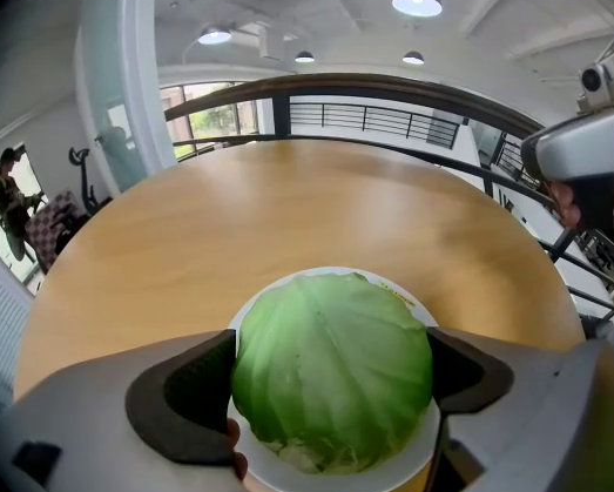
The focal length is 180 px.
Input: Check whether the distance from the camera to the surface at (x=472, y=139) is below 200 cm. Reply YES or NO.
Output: NO.
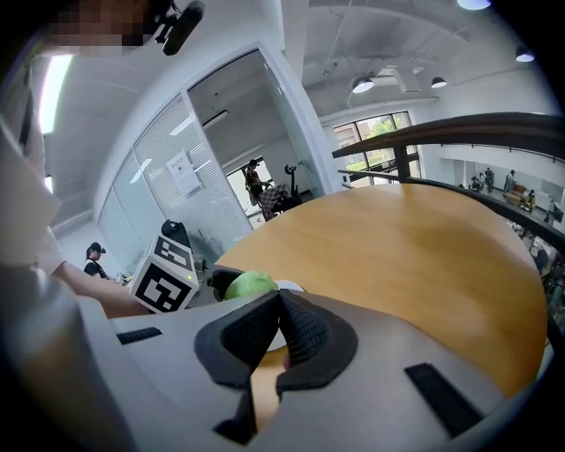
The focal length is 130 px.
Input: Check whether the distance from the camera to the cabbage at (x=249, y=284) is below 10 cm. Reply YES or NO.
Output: NO.
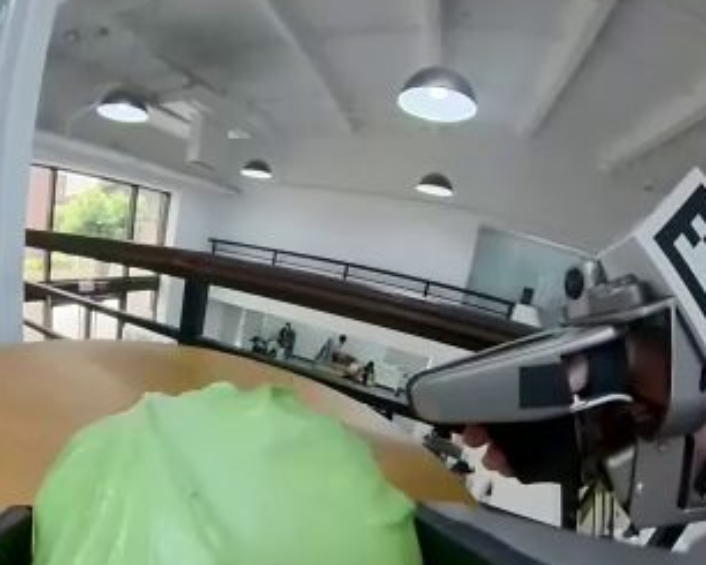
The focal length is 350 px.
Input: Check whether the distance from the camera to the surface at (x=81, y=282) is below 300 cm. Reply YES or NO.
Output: NO.
